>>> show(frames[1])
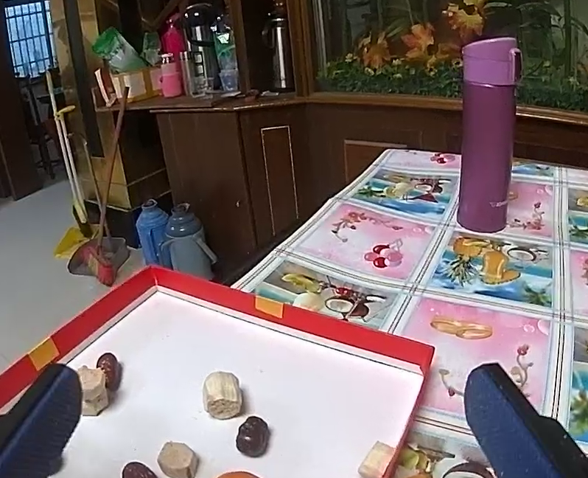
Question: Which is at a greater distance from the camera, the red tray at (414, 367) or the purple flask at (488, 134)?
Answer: Looks like the purple flask.

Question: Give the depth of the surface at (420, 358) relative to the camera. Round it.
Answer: Somewhere near 0.31m.

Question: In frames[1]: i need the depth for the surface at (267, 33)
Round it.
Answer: Depth: 1.60m.

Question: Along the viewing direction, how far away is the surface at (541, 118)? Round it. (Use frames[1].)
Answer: It's roughly 1.16m from the lens.

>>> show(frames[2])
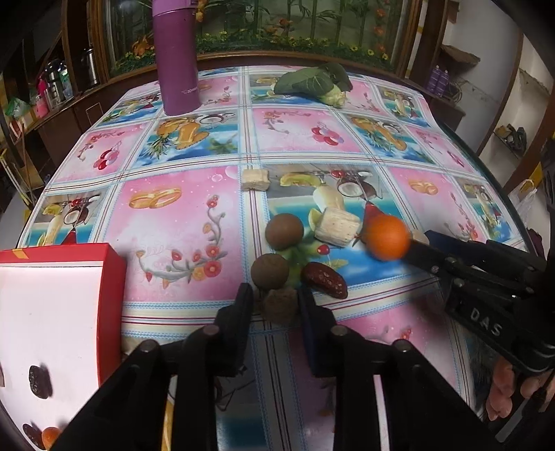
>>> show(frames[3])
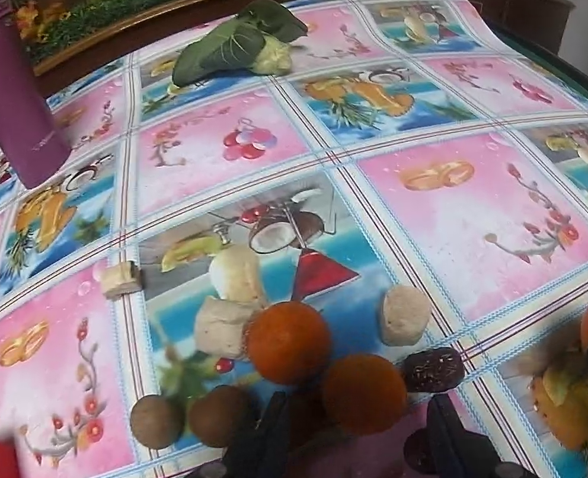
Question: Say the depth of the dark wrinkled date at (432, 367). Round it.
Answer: 0.13m from the camera.

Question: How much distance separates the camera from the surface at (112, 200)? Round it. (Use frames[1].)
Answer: I'd estimate 2.20m.

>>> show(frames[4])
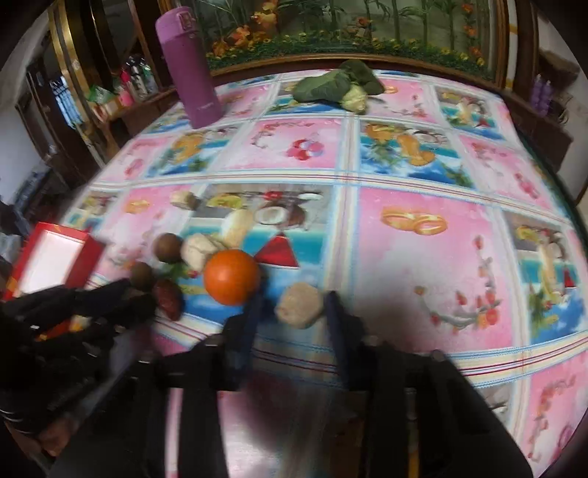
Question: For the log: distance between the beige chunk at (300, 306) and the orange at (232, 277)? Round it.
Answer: Approximately 0.04m.

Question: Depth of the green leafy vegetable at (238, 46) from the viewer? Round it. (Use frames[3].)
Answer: Roughly 0.33m.

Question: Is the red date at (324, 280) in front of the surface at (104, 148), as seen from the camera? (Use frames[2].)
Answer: yes

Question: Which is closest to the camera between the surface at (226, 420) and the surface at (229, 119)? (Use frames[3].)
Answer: The surface at (226, 420) is nearer the lens.

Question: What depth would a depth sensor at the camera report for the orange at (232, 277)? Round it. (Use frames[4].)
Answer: The orange at (232, 277) sits about 0.12m away.

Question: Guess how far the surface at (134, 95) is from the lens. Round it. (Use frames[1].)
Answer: It's 1.85m away.

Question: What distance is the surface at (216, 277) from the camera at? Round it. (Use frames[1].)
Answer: 1.95m.

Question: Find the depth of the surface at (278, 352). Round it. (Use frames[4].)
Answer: It's about 0.11m away.

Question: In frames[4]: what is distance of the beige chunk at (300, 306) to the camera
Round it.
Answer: Estimated at 0.12m.

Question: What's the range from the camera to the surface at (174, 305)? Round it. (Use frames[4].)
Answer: Depth: 0.13m.

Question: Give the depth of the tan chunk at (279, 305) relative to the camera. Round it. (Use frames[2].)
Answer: The depth is 0.12m.

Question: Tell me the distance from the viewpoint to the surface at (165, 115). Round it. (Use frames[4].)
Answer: The camera is 0.43m from the surface at (165, 115).

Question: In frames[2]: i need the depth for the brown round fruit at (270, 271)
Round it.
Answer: 0.12m.

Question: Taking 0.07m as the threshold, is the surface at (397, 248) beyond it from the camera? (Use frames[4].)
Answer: yes

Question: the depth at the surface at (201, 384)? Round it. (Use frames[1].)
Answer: Roughly 0.31m.

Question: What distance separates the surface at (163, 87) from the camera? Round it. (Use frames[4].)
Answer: 1.07m, roughly.

